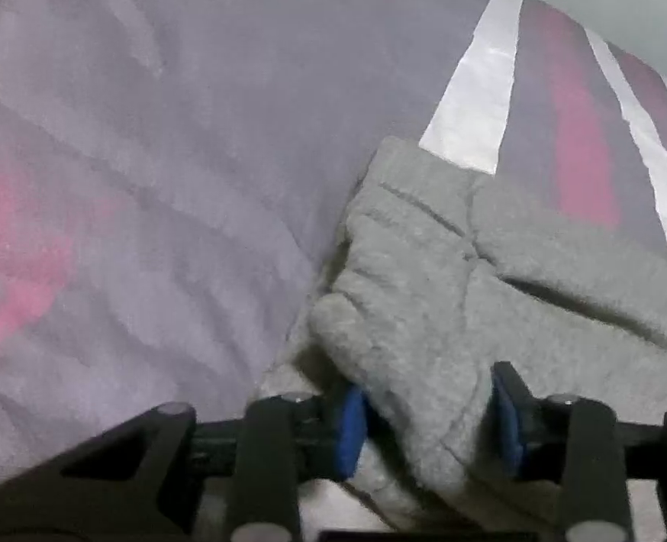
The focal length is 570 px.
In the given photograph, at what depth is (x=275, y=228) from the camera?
0.23 m

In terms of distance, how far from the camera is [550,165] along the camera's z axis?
1.288 ft

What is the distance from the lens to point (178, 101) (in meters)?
0.26

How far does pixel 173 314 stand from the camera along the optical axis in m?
0.18

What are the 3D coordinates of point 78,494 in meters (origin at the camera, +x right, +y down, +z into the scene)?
(-0.037, 0.031, 0.069)

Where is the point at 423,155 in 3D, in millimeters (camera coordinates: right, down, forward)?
(37, -49, 233)

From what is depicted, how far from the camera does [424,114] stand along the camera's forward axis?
0.37 meters

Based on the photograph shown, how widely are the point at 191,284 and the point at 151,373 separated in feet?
0.13

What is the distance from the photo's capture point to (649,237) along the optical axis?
14.61 inches

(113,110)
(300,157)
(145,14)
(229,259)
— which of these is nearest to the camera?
(229,259)

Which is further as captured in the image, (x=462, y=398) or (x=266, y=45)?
(x=266, y=45)

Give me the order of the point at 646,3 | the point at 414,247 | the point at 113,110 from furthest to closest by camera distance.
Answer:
the point at 646,3 > the point at 113,110 > the point at 414,247

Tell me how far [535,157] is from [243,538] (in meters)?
0.38

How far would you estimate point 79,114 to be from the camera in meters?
0.22

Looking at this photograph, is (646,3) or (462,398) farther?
(646,3)

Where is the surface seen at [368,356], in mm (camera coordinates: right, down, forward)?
(8, 21, 140)

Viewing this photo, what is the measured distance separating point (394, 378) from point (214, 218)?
0.11 metres

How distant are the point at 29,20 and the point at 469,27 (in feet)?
1.62

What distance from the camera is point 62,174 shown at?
0.20 m

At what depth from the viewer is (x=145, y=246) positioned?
0.627ft

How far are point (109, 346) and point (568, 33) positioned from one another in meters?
0.99

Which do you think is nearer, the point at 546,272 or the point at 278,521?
the point at 278,521

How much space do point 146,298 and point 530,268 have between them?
133 mm
